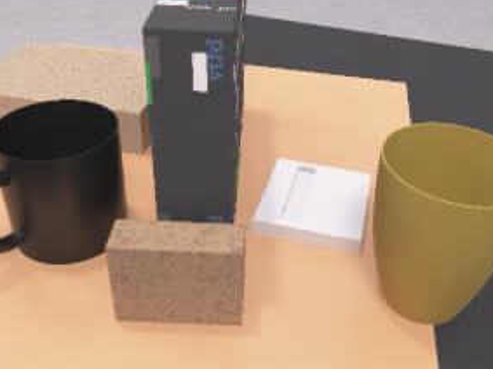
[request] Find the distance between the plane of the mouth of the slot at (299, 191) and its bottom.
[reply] ~0.6 cm.
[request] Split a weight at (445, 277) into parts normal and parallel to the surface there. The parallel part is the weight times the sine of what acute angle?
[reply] ~82 degrees.
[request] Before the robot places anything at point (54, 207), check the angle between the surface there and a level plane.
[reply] ~90 degrees.
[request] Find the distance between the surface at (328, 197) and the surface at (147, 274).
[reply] ~15.8 cm.
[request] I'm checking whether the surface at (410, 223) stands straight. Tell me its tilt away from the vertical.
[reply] ~3 degrees.
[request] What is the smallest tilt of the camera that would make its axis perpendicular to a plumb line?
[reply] ~36 degrees.
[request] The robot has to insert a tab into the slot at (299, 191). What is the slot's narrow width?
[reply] ~1.5 cm.
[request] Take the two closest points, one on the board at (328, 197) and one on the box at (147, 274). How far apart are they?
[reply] ~5.8 cm.
